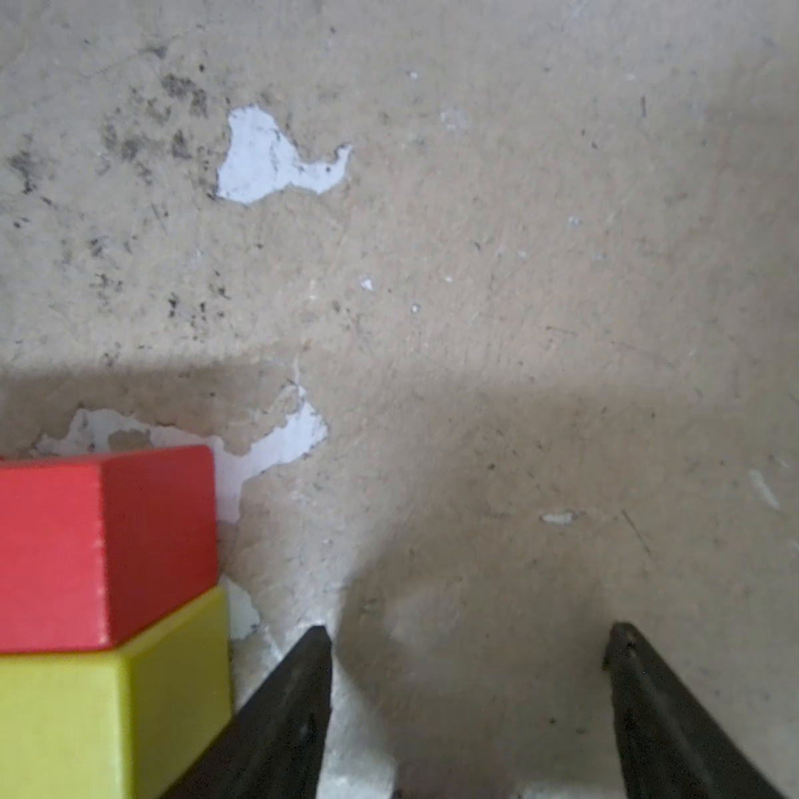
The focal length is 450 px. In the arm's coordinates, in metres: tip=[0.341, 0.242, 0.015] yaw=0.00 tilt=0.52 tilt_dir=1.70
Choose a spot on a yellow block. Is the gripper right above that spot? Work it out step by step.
Yellow block: pixel (93, 725)
Going straight down, the gripper lands at: (464, 640)
Offset right in the image ≈ -0.059 m
Offset up in the image ≈ -0.001 m
Image right, in the arm's axes = (cos(yaw), sin(yaw)) = (cos(0.00), sin(0.00)) = (1.000, 0.000)
Image up, in the arm's axes = (-sin(yaw), cos(yaw)) = (0.000, 1.000)
Move = offset right × image right + offset up × image up = -0.059 × (1.000, 0.000) + (-0.001) × (0.000, 1.000) = (-0.059, -0.001) m
Target = tip + move = (0.341, 0.242) + (-0.059, -0.001) = (0.282, 0.241) m
Distance to move = √((-0.059)² + (-0.001)²) = 0.059 m
Lined up (within 0.02 m)? 0.059 ≥ 0.02, so no
